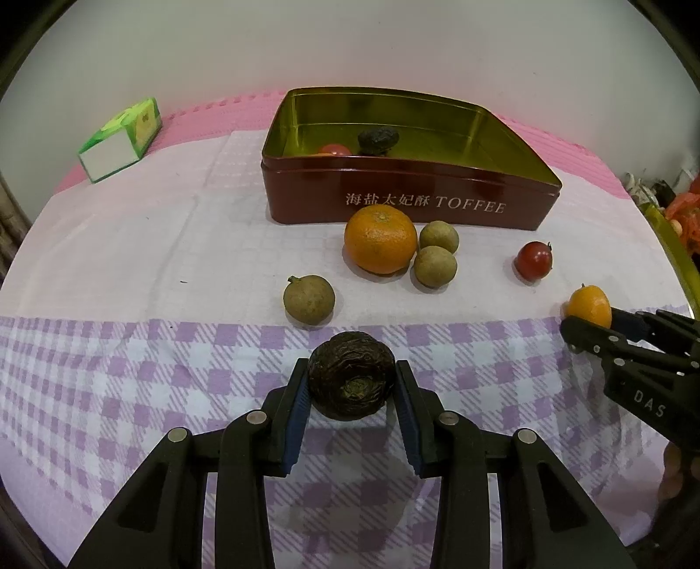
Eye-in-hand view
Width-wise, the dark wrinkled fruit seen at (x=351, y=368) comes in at 3.6 cm.
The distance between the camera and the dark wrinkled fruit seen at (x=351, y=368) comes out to 10.3 cm.
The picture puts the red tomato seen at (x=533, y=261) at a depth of 15.4 cm.
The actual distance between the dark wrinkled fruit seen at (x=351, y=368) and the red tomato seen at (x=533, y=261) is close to 14.4 cm.
